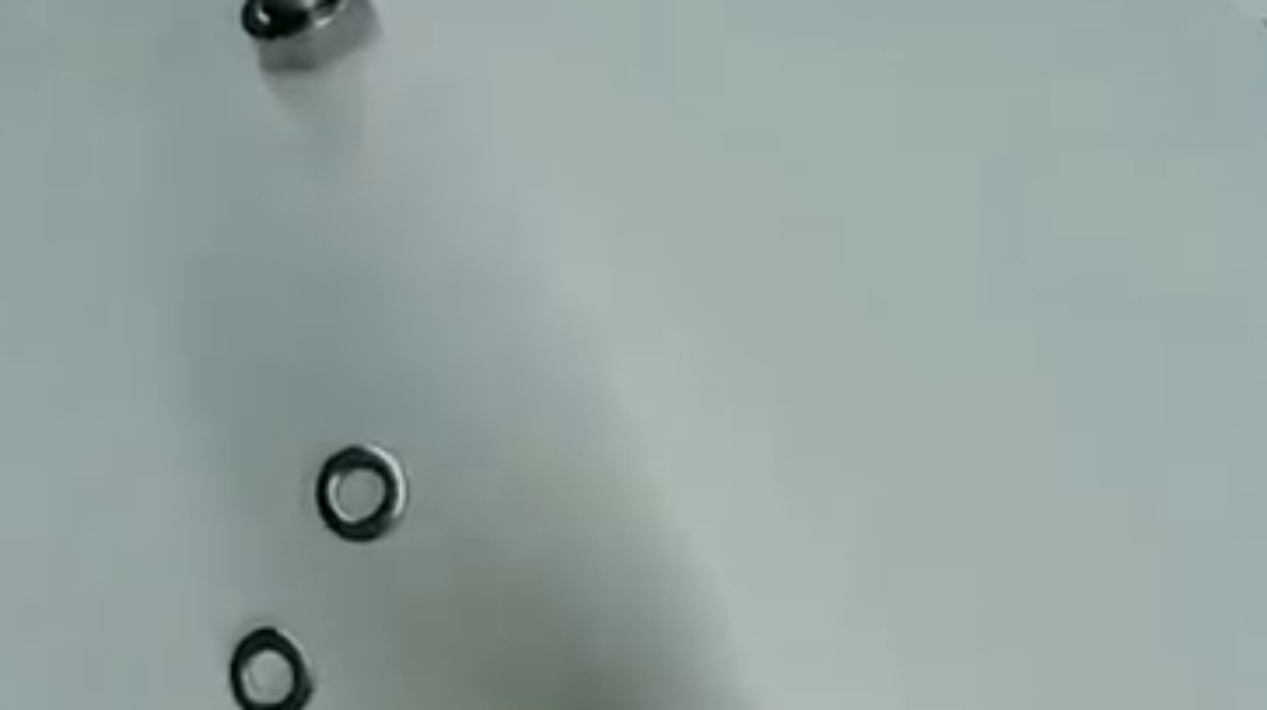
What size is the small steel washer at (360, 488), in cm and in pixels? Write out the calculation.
Real span ≈ 1.9 cm
Endpoints: (360, 445), (360, 540)
Apparent span = 540 - 445 = 95 px
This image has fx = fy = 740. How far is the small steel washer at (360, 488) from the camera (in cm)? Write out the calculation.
Depth = focal length * real span / apparent span = 740 * 1.9 / 95 = 14.8 cm
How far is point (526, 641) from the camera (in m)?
0.14
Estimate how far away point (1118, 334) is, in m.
0.15
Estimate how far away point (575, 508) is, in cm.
14.0
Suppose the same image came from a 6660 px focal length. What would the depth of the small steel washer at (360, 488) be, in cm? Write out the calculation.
Depth = focal length * real span / apparent span = 6660 * 1.9 / 95 = 133.2 cm
